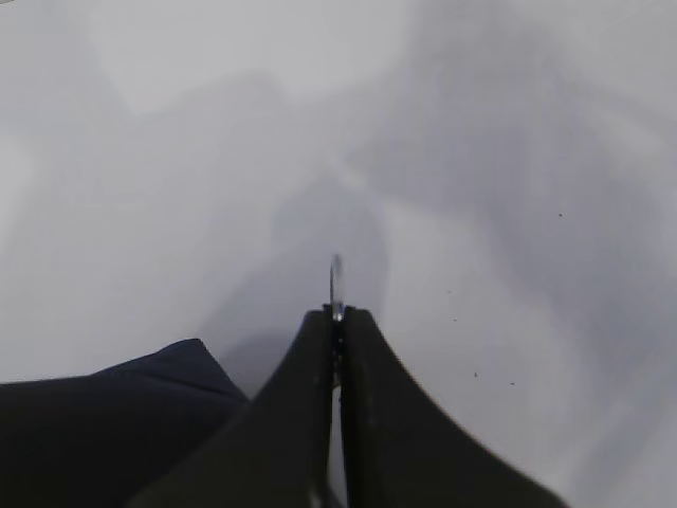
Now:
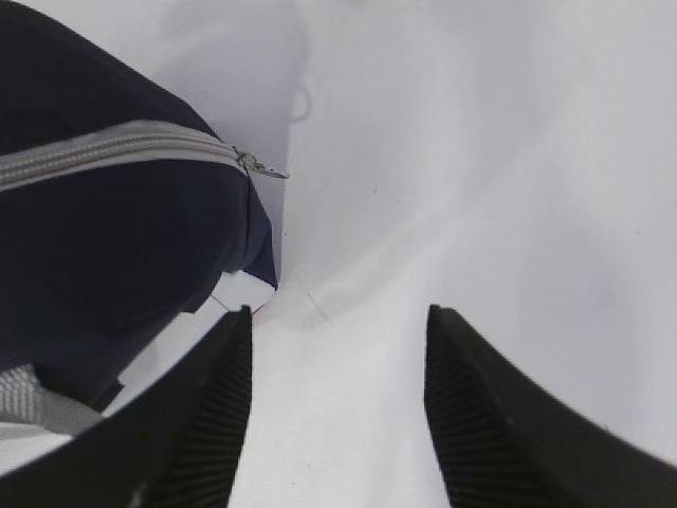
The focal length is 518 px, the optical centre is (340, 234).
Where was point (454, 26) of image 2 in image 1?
[512, 135]
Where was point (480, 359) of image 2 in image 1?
on the gripper
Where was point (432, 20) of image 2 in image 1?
[481, 136]
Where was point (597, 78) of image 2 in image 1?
out of view
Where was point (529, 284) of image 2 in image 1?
out of view
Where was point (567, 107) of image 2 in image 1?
out of view
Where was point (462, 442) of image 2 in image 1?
on the gripper
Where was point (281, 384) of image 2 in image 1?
out of view
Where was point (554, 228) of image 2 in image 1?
out of view
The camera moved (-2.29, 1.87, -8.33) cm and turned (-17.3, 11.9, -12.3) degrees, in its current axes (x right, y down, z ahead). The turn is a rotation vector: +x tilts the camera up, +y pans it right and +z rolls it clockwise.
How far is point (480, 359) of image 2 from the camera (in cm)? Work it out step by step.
Same point in image 1: it moves with the camera, so can't triangulate
Depth ≈ 9.3 cm
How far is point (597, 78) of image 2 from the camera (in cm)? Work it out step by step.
Same point in image 1: out of view, so can't triangulate
Depth ≈ 33.3 cm
